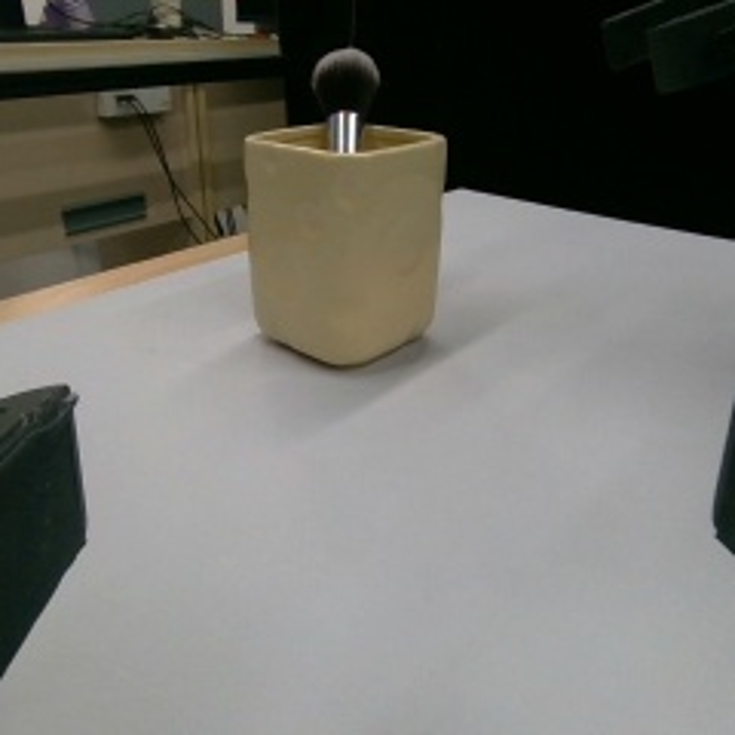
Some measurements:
If a horizontal line swept up the image from its bottom edge, which would it touch first, the cream square cup located at (344, 206) or the makeup brush located at (344, 81)? -> the cream square cup
Were the photo printed and hung upside down on a wall, which of the cream square cup located at (344, 206) or the makeup brush located at (344, 81) would be seen nearer the floor? -> the makeup brush
